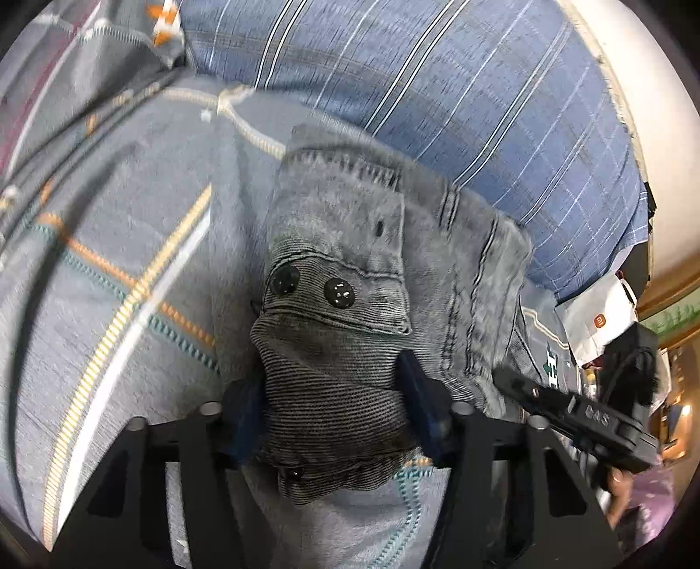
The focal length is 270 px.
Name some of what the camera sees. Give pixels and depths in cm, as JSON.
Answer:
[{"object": "blue checked pillow", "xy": [460, 88], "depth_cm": 24.6}, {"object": "bed cover", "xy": [131, 262], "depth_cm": 12.4}, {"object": "pants", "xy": [372, 306], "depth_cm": 12.6}]

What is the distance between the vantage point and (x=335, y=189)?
0.504ft

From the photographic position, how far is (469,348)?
0.16 meters

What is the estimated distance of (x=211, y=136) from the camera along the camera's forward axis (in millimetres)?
188

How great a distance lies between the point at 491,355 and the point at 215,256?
0.20 m

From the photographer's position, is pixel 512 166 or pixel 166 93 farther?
pixel 512 166

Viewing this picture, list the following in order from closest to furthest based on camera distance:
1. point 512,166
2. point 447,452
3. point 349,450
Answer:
point 447,452 → point 349,450 → point 512,166

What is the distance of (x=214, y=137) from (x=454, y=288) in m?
0.22

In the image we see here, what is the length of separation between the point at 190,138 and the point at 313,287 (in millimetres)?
178

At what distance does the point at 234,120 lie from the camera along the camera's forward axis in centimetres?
20.8

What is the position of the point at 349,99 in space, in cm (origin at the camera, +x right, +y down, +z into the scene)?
(1.4, -22.7, 26.9)

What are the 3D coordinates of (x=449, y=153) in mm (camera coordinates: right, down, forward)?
(153, -183, 316)

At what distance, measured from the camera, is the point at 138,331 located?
115mm

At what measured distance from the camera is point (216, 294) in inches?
5.68

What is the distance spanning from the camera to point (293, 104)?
274 mm

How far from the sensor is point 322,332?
11.4 centimetres

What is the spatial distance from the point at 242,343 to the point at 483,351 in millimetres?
158

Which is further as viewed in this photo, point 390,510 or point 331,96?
point 331,96
